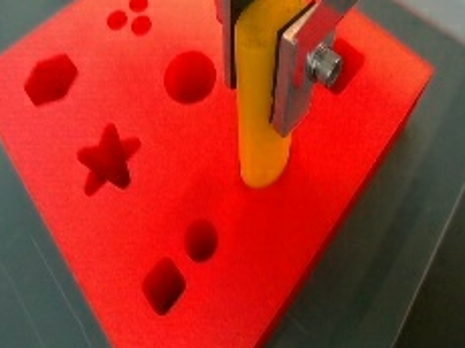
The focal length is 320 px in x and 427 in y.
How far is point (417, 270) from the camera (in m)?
0.210
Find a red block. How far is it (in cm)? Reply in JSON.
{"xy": [187, 270], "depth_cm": 16.2}
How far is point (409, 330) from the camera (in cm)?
18.8
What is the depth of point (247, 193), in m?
0.179
